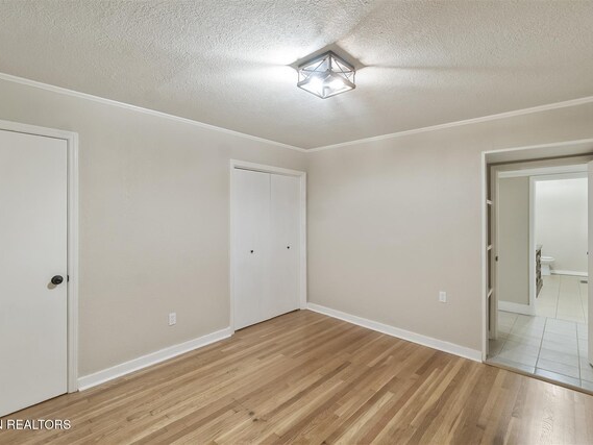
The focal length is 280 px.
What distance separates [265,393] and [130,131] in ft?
8.68

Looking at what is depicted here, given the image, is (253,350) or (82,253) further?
(253,350)

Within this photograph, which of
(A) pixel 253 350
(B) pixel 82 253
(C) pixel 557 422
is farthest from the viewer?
(A) pixel 253 350

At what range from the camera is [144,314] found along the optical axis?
2.85 m

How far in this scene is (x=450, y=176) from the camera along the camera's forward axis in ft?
10.0

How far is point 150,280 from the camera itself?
2.89 m

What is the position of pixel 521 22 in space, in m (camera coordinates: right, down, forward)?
(1.17, -1.04, 1.42)

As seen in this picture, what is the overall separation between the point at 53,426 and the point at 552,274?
9665 mm

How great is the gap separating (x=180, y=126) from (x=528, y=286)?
512 centimetres

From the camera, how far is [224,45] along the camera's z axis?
5.63ft

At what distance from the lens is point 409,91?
2.28 metres

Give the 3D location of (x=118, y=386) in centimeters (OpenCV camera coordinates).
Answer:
(-153, 141, 253)

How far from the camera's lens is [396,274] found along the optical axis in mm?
3497

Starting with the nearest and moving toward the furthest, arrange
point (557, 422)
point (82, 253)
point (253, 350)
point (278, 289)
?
point (557, 422) → point (82, 253) → point (253, 350) → point (278, 289)

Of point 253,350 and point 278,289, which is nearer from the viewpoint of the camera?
point 253,350

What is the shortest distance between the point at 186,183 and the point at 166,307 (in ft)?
4.31

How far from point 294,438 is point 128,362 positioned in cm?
178

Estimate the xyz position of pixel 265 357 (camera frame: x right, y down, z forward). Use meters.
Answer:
(-0.32, 1.41, 2.99)

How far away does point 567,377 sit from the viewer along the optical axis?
2463 mm

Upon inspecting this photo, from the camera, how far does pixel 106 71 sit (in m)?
2.09

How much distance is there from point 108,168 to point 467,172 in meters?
3.50

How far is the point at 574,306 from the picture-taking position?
4.43 metres
